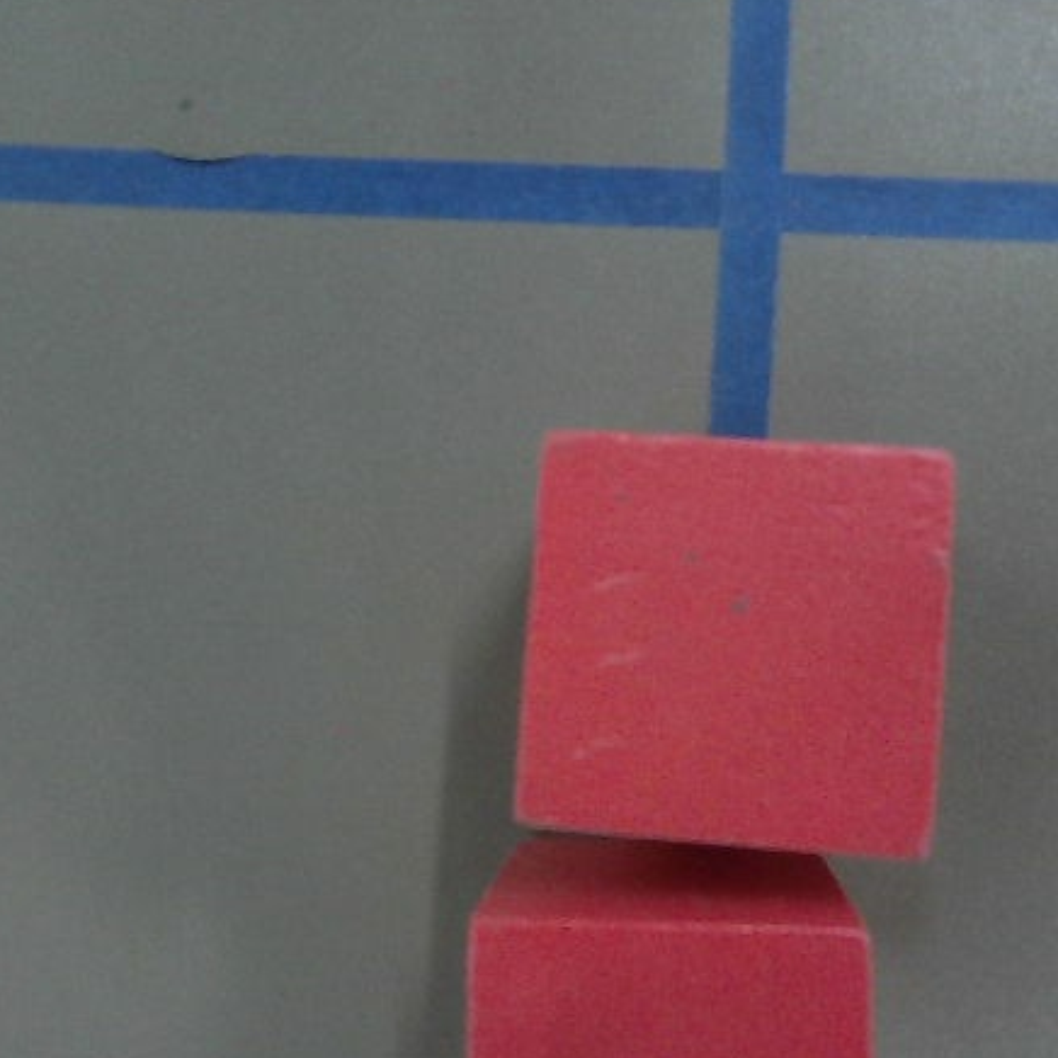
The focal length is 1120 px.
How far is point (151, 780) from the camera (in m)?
0.194
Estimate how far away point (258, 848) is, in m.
0.192
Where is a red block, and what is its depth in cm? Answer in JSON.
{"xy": [743, 595], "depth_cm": 13.7}
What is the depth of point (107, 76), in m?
0.199
